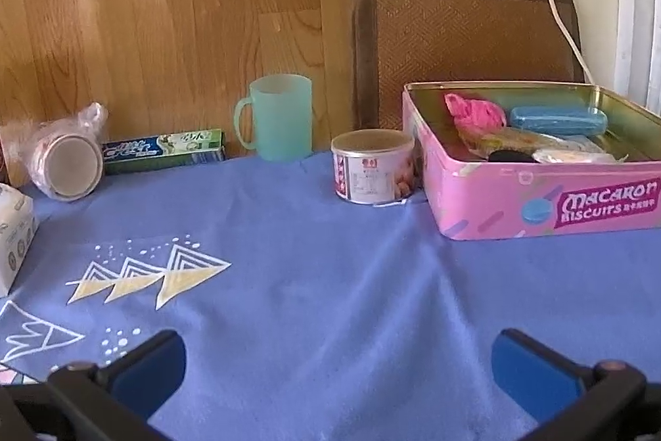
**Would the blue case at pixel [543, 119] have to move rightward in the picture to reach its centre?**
no

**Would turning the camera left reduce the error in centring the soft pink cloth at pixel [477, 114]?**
no

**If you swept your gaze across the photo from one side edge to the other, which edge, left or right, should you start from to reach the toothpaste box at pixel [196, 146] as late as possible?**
right

